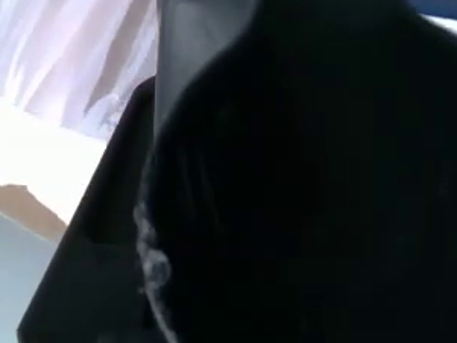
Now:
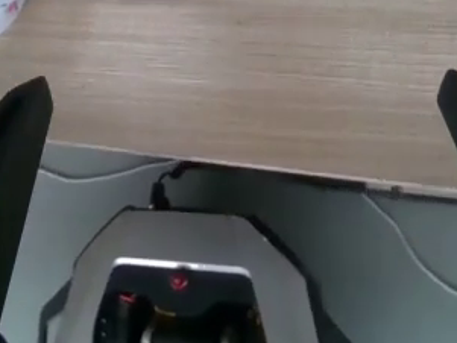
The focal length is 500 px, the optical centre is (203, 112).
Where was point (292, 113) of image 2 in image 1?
out of view
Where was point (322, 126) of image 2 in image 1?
out of view
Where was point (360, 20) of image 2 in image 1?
out of view
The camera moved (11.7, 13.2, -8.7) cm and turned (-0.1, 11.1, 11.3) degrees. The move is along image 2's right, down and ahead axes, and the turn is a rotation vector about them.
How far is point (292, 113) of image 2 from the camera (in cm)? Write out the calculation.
Same point in image 1: out of view, so can't triangulate
Depth ~ 34.9 cm
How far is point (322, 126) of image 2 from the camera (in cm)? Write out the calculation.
Same point in image 1: out of view, so can't triangulate
Depth ~ 34.3 cm
